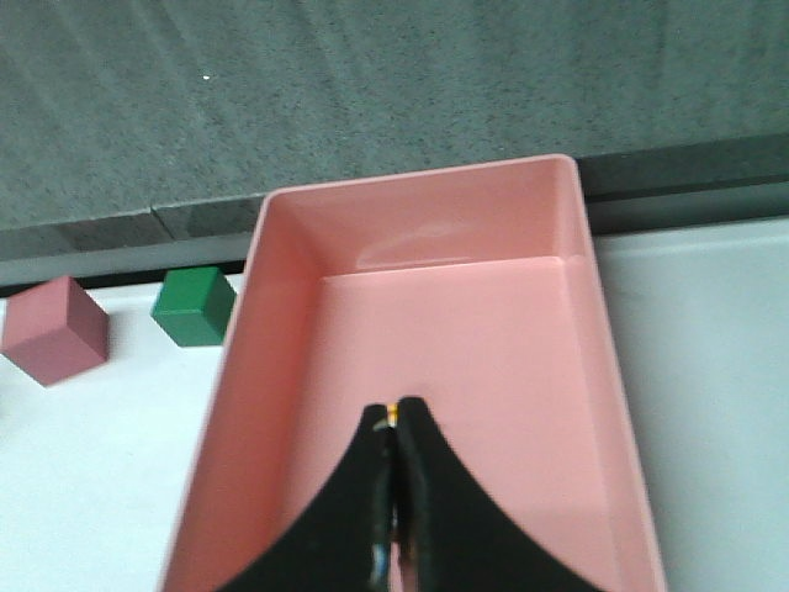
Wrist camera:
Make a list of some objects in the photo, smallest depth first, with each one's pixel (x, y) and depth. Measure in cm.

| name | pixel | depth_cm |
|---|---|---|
| pink plastic bin | [472, 291] | 50.0 |
| green cube | [194, 307] | 50.4 |
| pink cube | [53, 331] | 51.4 |

